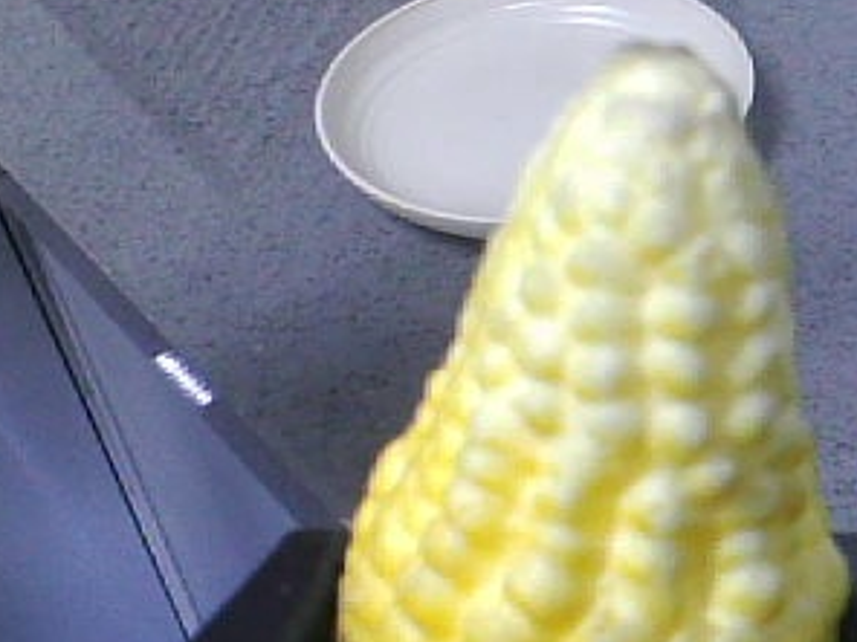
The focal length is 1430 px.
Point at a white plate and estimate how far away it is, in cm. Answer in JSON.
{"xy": [438, 105], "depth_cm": 70.5}
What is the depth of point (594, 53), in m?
0.730
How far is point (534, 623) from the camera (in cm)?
8.5
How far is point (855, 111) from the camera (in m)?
0.679
